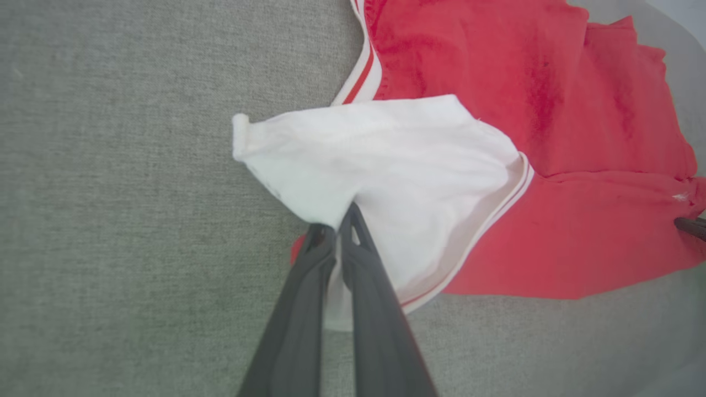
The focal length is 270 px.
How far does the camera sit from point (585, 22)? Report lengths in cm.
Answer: 21.6 centimeters
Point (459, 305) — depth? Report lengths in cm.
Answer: 16.0 centimeters
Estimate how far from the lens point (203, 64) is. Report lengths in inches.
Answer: 5.3 inches
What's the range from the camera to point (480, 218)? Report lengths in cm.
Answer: 15.3 centimeters
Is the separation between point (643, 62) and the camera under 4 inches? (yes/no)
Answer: No
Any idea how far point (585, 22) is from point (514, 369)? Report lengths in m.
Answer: 0.277 meters
